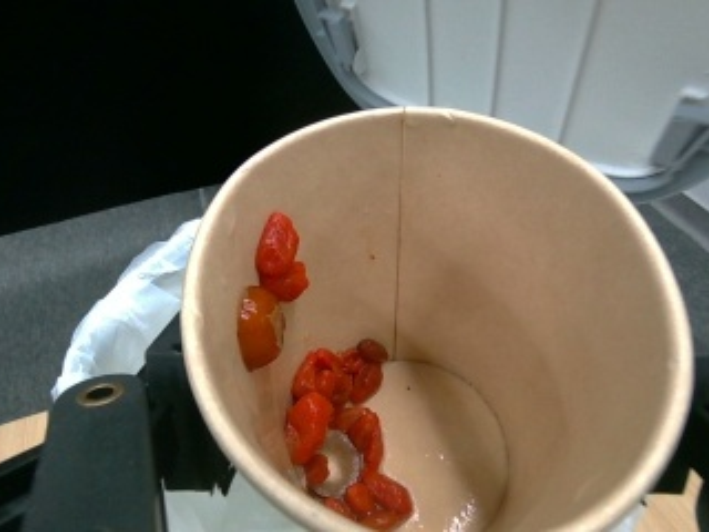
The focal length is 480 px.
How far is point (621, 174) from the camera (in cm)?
20.0
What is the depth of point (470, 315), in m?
0.146
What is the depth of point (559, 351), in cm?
10.6
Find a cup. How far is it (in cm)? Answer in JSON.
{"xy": [512, 309], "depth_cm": 12.6}
